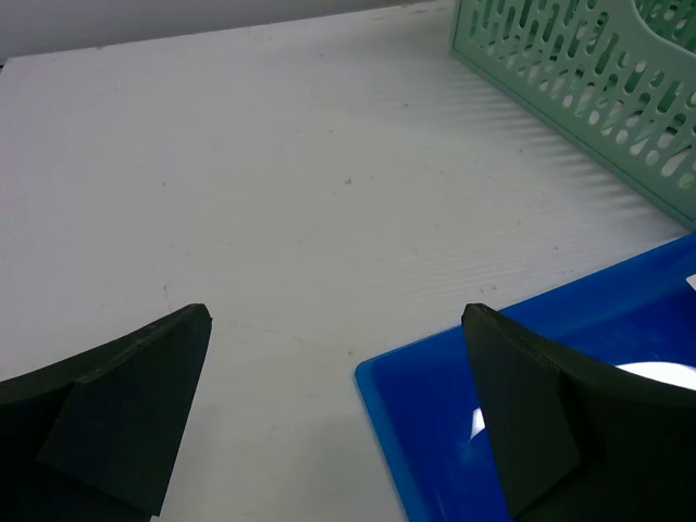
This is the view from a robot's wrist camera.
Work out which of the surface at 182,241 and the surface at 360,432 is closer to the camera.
The surface at 360,432
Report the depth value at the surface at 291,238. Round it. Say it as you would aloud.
Twenty-eight centimetres
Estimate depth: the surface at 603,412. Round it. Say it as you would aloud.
Seven centimetres
